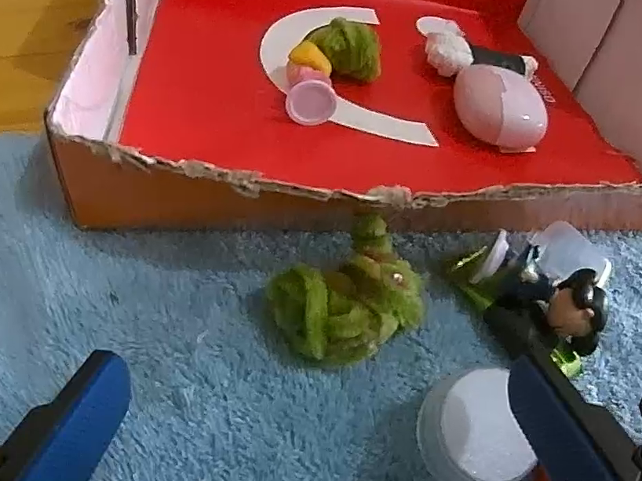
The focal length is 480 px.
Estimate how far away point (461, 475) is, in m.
0.12
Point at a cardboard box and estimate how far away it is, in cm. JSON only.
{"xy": [602, 1], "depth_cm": 24.5}
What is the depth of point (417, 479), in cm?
12.1
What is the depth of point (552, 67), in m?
0.30
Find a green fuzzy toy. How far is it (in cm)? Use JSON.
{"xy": [337, 317], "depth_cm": 12.7}
